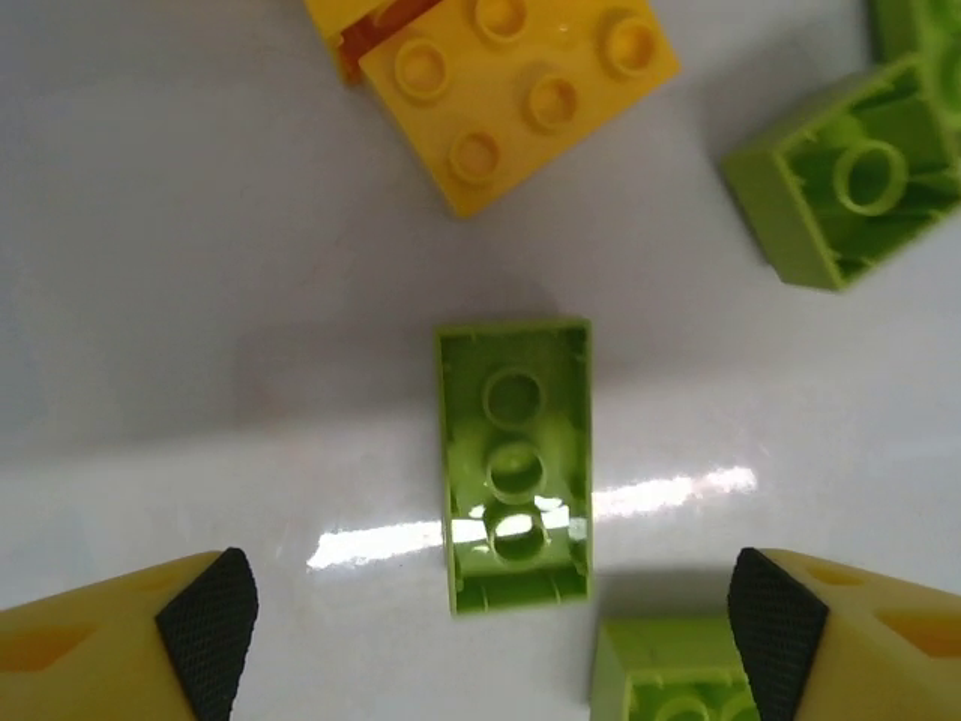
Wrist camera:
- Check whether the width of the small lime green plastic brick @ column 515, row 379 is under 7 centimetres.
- Yes.
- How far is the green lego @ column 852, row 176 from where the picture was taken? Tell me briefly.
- Depth: 11.4 centimetres.
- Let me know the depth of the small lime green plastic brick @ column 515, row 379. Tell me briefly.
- 12.1 centimetres.
